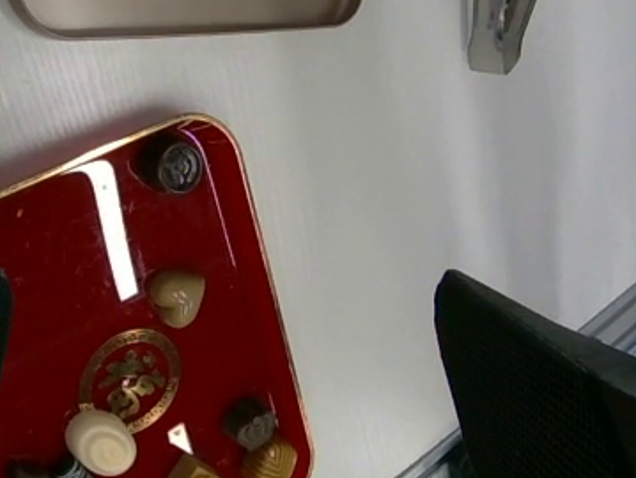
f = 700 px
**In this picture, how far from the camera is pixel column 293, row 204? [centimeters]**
Roughly 38.3 cm.

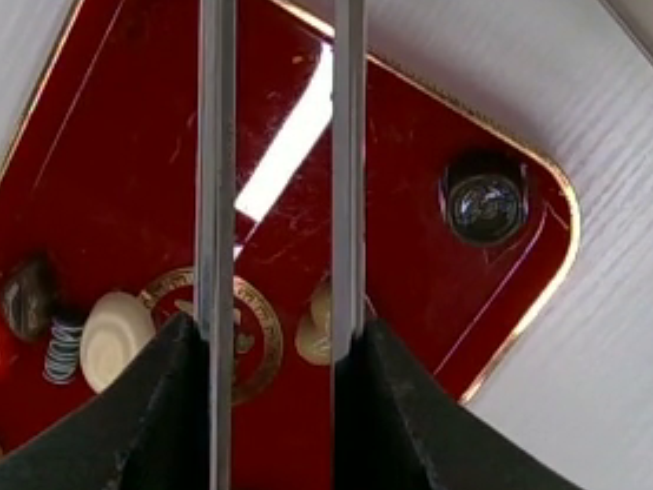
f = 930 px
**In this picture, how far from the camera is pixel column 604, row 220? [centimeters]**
Roughly 29.3 cm.

